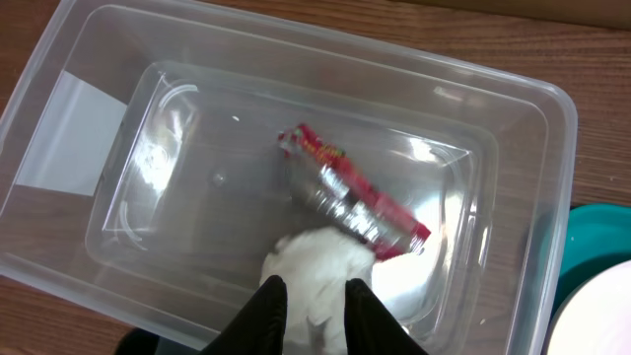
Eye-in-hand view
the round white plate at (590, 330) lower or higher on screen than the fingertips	lower
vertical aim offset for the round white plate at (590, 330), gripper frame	down: 0.13 m
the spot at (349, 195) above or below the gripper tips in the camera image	above
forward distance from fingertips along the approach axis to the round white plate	0.09 m
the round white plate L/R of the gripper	right
